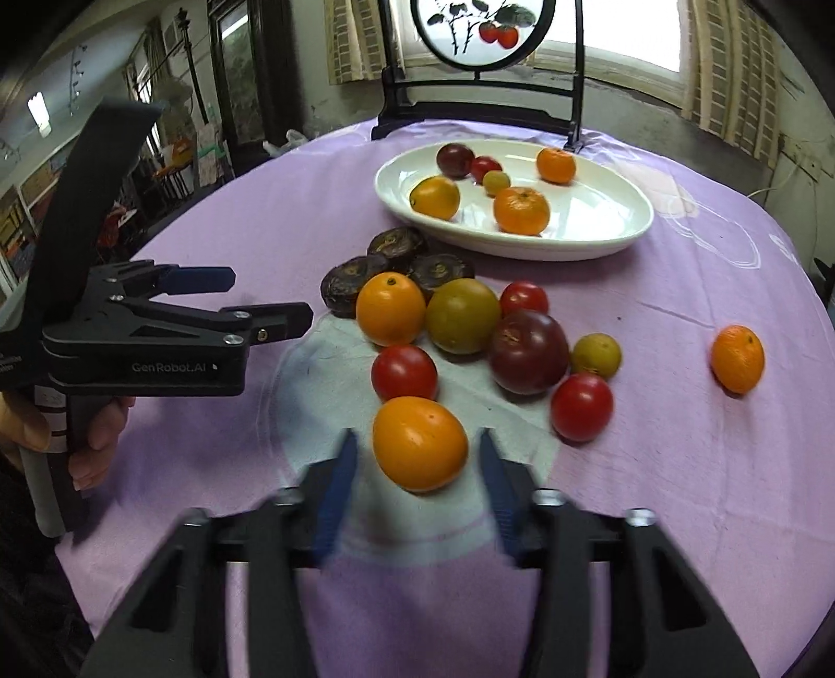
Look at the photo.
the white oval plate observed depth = 9.6 inches
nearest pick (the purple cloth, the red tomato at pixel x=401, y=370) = the red tomato
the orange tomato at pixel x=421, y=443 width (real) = 1.5 inches
